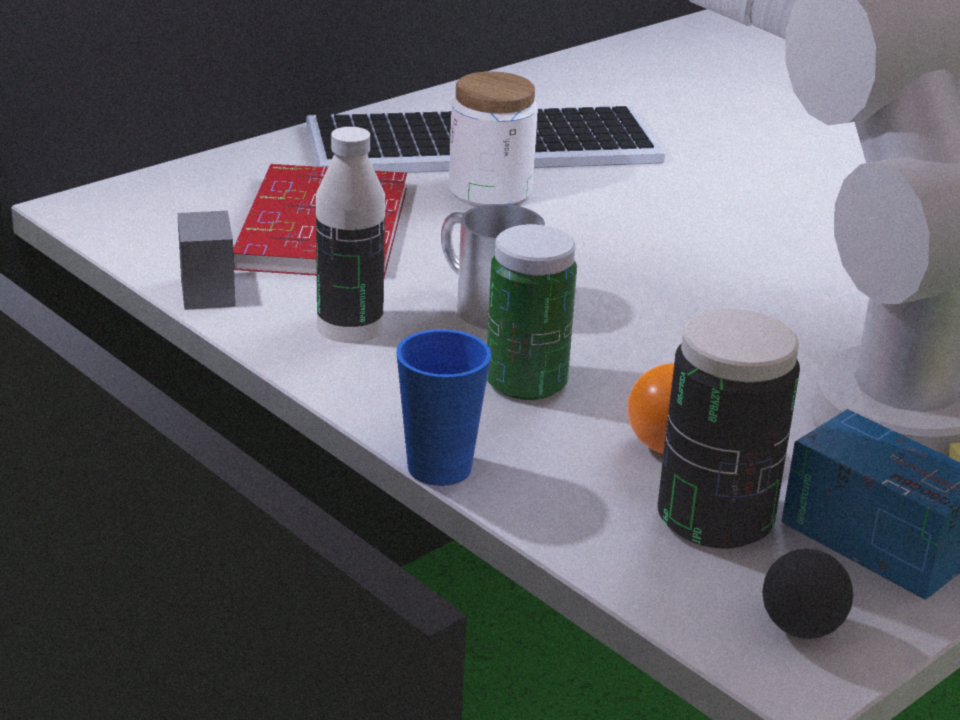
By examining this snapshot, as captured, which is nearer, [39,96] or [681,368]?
[681,368]

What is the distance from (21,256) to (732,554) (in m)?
0.800

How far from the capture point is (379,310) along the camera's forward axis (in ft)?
4.443

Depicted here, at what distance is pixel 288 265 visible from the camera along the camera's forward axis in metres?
1.452

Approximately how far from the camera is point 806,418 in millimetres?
1280

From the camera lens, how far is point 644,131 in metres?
1.740

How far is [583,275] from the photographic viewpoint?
147.6 cm

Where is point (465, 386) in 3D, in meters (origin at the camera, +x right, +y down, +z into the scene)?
(-0.010, 0.018, 1.132)

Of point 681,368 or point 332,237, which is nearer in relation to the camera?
point 681,368

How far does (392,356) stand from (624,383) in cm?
18.9

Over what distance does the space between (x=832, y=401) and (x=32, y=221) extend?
75.6 centimetres

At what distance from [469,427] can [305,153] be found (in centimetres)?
61.3

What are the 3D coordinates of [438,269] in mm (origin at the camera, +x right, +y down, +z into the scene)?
(-37, -81, 1474)

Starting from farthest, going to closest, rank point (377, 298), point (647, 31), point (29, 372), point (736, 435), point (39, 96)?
point (647, 31) → point (39, 96) → point (377, 298) → point (736, 435) → point (29, 372)

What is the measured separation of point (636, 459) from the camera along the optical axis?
122.0 centimetres

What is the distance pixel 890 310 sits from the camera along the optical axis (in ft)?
3.948

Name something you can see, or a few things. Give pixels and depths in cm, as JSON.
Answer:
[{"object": "box", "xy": [877, 501], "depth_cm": 108.9}, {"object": "keyboard", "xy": [554, 143], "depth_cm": 169.4}]

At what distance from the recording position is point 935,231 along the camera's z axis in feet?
3.694
